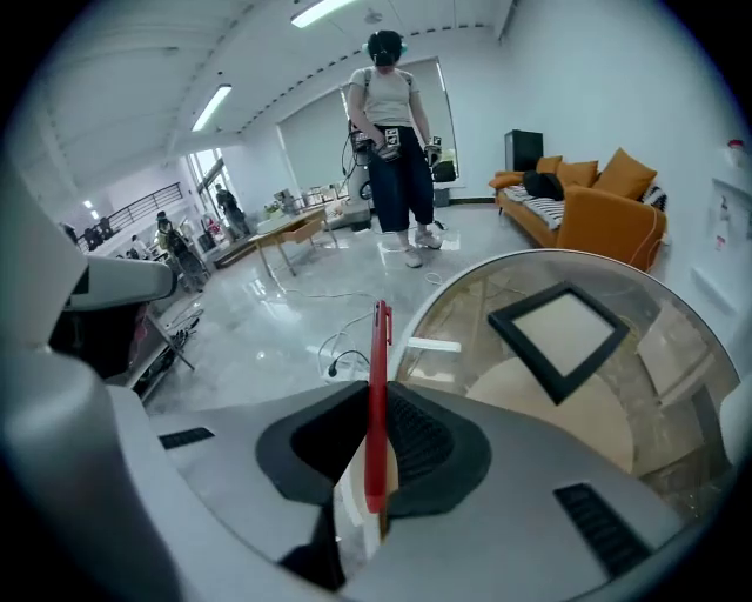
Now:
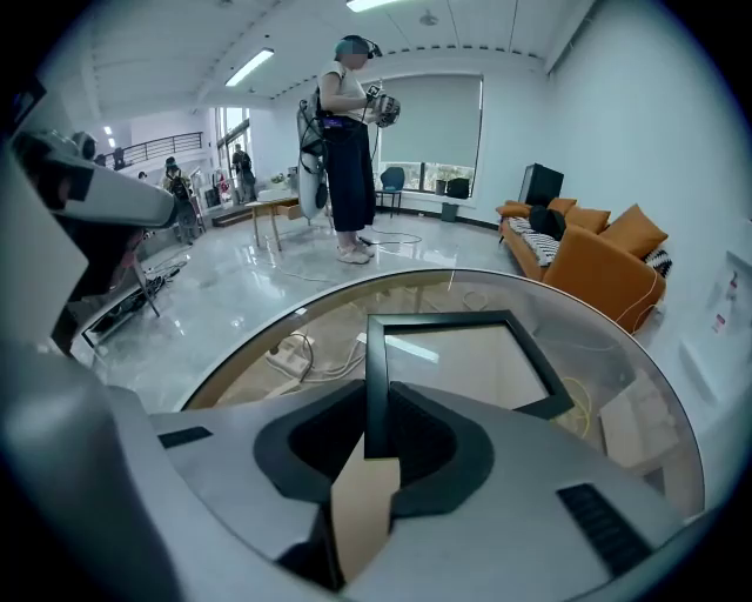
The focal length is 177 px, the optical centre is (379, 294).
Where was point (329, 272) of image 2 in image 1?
[350, 284]
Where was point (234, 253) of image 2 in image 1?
[243, 290]
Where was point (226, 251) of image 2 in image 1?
[236, 289]
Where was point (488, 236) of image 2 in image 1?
[486, 211]
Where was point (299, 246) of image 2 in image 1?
[311, 267]
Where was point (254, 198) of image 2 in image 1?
[249, 232]
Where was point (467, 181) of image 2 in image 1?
[450, 163]
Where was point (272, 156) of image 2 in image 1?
[254, 188]
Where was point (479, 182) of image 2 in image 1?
[463, 161]
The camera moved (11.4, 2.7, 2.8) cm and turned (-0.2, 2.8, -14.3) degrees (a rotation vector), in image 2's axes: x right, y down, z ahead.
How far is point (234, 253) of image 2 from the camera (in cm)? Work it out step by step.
Match in image 1: (243, 290)
Lens distortion: too large to triangulate
Estimated depth ≈ 151.6 cm
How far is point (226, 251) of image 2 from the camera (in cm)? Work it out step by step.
Match in image 1: (236, 289)
Lens distortion: too large to triangulate
Estimated depth ≈ 159.7 cm
